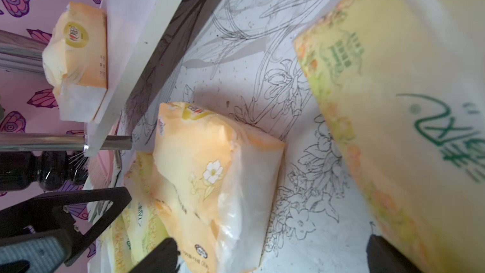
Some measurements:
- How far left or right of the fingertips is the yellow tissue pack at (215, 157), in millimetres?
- 37 millimetres to the left
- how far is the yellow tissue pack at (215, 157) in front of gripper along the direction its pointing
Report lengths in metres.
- 0.049 metres
